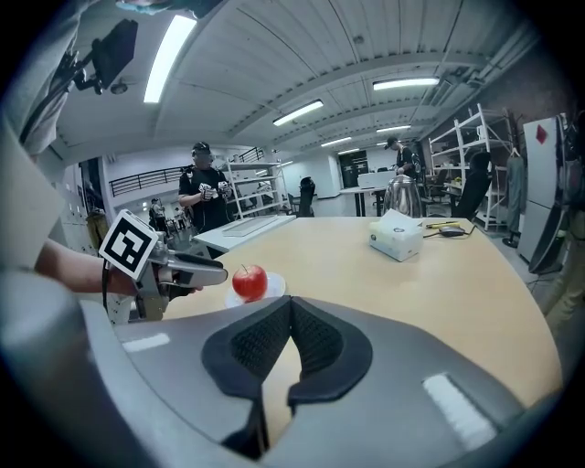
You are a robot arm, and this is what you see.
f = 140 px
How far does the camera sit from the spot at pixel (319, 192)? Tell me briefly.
The camera is separated from the spot at pixel (319, 192) by 506.6 centimetres.
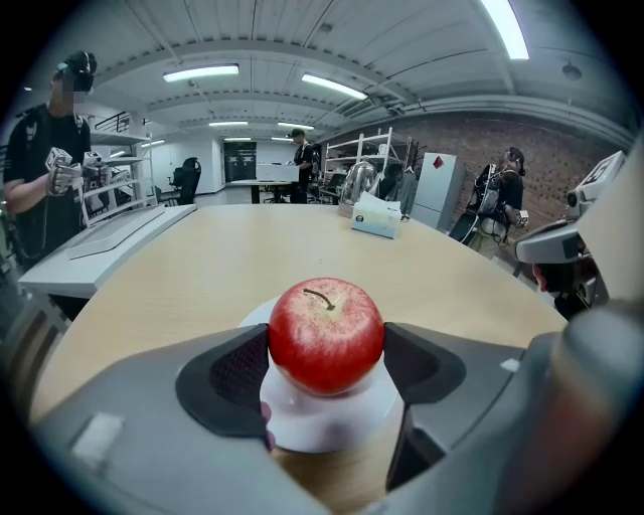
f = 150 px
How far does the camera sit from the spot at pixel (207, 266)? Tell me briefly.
The camera is separated from the spot at pixel (207, 266) by 21.4 centimetres.
